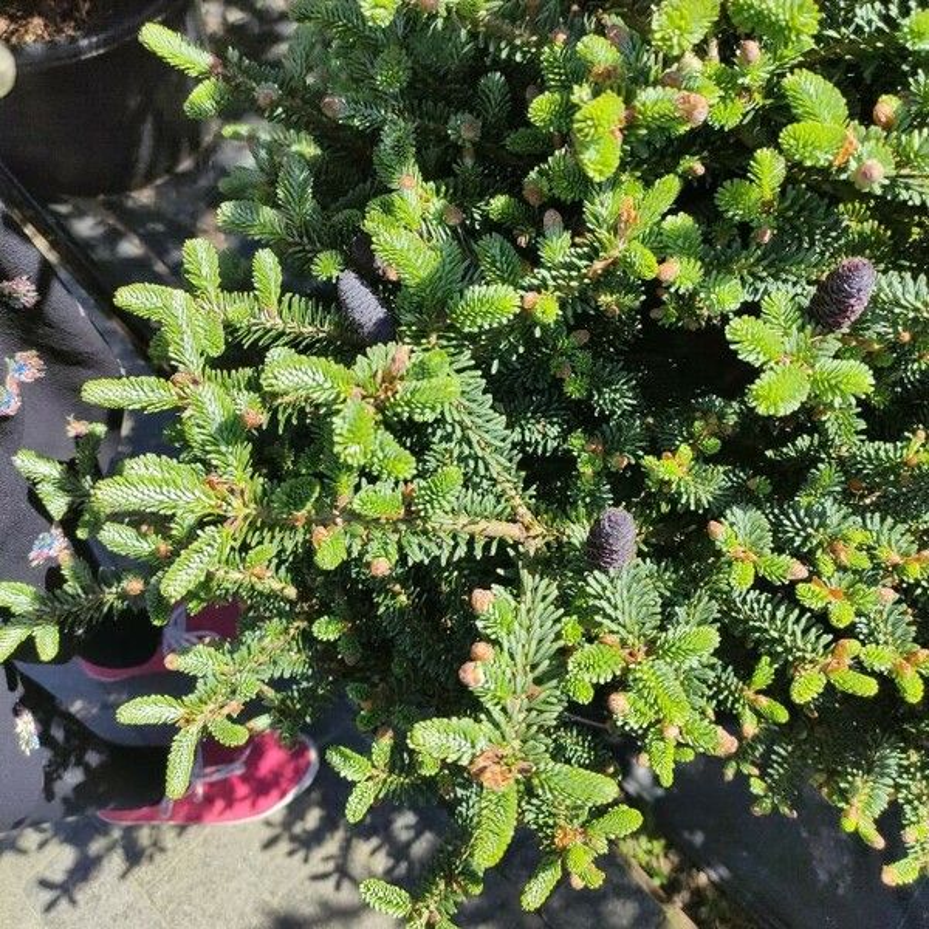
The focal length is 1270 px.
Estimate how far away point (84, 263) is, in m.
1.302
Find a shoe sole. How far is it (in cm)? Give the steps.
Pixel: (243, 819)
Opposite edges: (107, 824), (318, 773)
Apparent size = √((318 - 107)² + (824 - 773)²) = 217 px
Actual size ≈ 20.3 cm
Distance from the camera = focal length · actual size / apparent size = 1270 · 20.3 / 217 = 118.8 cm
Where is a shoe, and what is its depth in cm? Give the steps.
Pixel: (233, 785)
Opposite edges: (106, 821), (318, 756)
Apparent size = √((318 - 106)² + (821 - 756)²) = 222 px
Actual size ≈ 20.9 cm
Distance from the camera = focal length · actual size / apparent size = 1270 · 20.9 / 222 = 119.6 cm
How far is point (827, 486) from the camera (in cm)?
77.4
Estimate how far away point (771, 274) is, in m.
0.745
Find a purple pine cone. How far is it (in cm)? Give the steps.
Pixel: (844, 294)
Opposite edges: (821, 325), (867, 260)
Apparent size = √((867 - 821)² + (325 - 260)²) = 80 px
Actual size ≈ 4.4 cm
Distance from the camera = focal length · actual size / apparent size = 1270 · 4.4 / 80 = 69.8 cm
